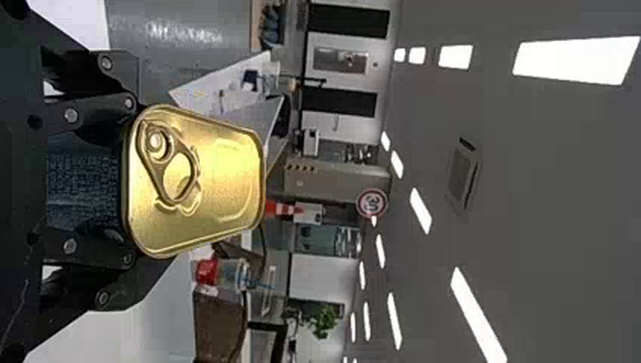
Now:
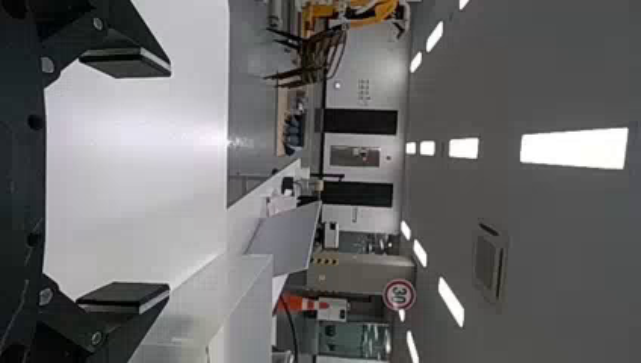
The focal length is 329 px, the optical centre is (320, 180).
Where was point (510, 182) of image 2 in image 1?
[497, 95]
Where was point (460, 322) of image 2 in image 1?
[426, 229]
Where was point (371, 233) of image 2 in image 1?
[351, 143]
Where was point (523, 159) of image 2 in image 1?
[516, 71]
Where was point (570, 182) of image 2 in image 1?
[560, 97]
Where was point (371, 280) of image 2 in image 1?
[347, 188]
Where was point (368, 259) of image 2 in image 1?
[346, 168]
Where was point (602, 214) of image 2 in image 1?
[585, 132]
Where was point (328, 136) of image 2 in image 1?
[313, 37]
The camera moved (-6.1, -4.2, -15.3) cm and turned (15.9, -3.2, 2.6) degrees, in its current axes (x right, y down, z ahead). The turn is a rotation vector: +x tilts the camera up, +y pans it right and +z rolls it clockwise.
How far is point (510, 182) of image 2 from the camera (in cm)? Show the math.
Match in image 1: (497, 95)
Lens distortion: small
Corrected for the turn = (497, 95) rotated by (-15.9, 3.2, -2.6) degrees = (513, 179)
Shift in x = 513 - 510 = 3 px, too small to triangulate
Depth: about 354.5 cm
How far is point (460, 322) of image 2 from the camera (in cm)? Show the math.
Match in image 1: (426, 229)
Lens distortion: small
Corrected for the turn = (426, 229) rotated by (-15.9, 3.2, -2.6) degrees = (461, 325)
Shift in y = 325 - 322 = 3 px, too small to triangulate
Depth: about 481.0 cm
